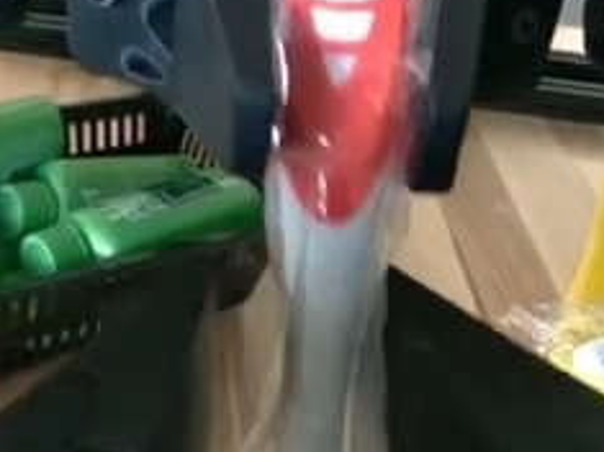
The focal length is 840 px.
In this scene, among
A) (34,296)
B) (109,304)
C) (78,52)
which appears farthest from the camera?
(109,304)

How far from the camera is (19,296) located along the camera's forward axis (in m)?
0.270

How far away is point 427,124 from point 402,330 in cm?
2.1

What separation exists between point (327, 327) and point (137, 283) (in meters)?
0.217

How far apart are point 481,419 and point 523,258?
37.1 centimetres

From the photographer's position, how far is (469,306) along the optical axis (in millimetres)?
389

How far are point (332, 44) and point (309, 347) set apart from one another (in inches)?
1.38

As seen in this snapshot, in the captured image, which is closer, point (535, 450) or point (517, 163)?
point (535, 450)

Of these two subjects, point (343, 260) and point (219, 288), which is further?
point (219, 288)

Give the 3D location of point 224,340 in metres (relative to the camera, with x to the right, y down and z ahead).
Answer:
(-0.032, 0.046, 0.339)

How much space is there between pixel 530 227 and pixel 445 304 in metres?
0.376

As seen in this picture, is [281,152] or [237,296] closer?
[281,152]

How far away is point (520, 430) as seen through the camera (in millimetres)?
68

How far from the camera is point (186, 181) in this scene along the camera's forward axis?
335 millimetres

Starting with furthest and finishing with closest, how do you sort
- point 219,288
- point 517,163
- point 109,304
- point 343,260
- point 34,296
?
1. point 517,163
2. point 219,288
3. point 109,304
4. point 34,296
5. point 343,260

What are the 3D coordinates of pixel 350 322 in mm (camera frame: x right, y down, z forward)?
(5, 10, 94)

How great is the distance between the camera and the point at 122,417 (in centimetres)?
6.6

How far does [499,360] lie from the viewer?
0.259ft

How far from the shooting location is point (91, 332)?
307 mm

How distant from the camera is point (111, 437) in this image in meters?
0.063

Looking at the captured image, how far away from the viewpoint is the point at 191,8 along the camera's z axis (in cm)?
9.9

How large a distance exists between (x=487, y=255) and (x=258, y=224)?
0.469 ft

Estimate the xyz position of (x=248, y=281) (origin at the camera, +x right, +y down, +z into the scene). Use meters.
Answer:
(-0.023, 0.022, 0.344)
